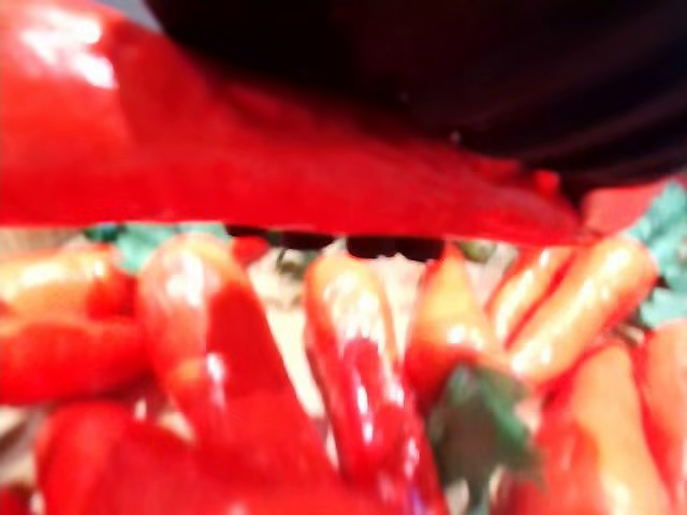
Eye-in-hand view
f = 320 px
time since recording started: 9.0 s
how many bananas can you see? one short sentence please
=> there are zero bananas in view.
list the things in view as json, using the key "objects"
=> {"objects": ["shiny red and orange peppers", "green leafy bits", "large smooth black object"]}
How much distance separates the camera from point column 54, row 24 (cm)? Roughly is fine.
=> Around 3 centimetres.
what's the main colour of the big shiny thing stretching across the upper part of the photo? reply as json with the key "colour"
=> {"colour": "red"}
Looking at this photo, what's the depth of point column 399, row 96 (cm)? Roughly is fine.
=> 5 centimetres or so.
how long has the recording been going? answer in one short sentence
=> the recording has been going for 9.0 s.
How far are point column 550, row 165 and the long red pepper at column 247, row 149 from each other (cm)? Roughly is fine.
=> About 6 centimetres.
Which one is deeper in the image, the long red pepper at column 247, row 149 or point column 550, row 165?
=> I'd go with point column 550, row 165.
